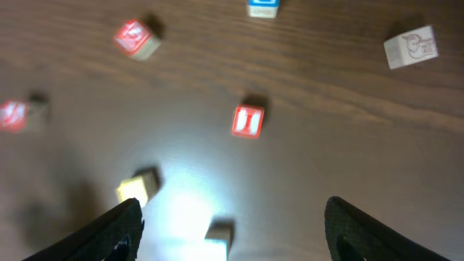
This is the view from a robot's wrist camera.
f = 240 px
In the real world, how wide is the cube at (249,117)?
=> 31mm
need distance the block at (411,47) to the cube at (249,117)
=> 173mm
